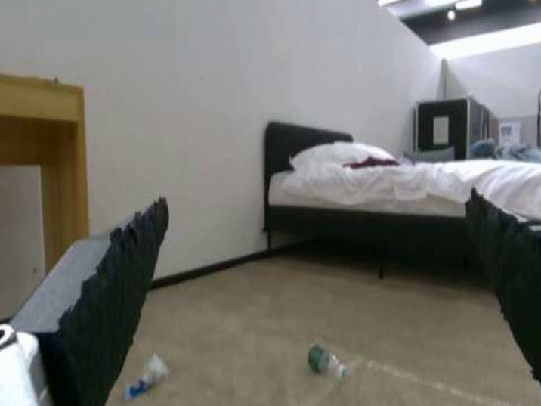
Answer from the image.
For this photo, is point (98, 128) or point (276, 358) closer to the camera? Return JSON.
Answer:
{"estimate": "point (276, 358)"}
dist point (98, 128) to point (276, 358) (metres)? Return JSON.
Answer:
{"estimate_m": 1.34}
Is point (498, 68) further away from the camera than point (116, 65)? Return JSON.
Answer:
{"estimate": true}
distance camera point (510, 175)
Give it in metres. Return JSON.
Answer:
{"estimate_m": 1.88}
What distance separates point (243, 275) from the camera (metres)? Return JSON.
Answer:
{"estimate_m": 2.50}
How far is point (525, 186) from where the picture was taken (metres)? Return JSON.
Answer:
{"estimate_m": 1.83}
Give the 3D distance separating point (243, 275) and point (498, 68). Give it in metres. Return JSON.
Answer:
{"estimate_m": 5.51}
